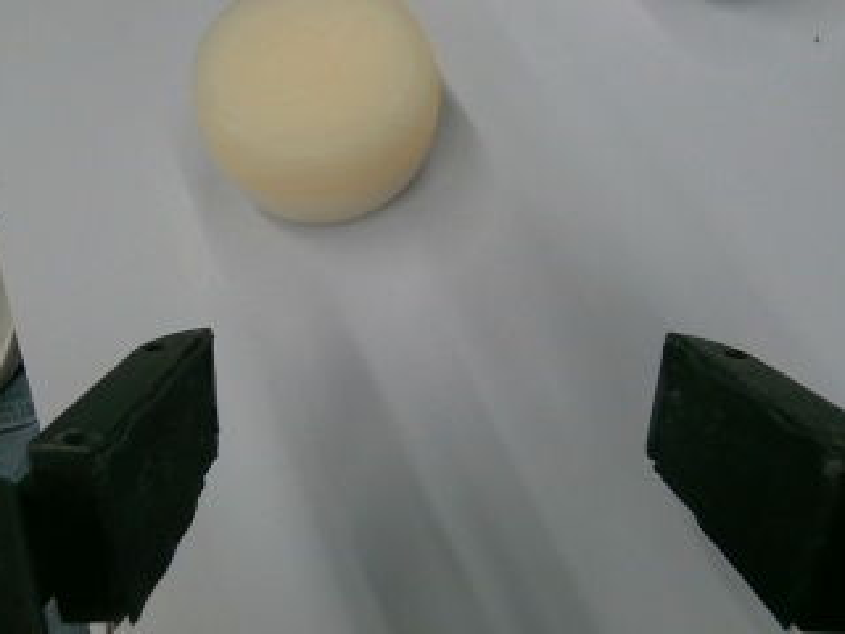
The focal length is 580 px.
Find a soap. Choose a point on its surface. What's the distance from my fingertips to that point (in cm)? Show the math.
Where the fingertips would meet: pixel (421, 360), depth ≈ 11.2 cm
Soap: pixel (318, 72), depth ≈ 13.7 cm
Ahead = object depth − fingertip depth = 13.7 − 11.2 = 2.5 cm
Right of the fingertips ≈ -2.3 cm
Down from the fingertips ≈ -6.7 cm
Straight-line distance = √(ahead² + right² + down²) = √(2.5² + (-2.3)² + (-6.7)²) = 7.5 cm
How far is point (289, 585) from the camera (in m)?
0.137
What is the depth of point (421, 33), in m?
0.145
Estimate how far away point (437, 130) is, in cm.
17.3
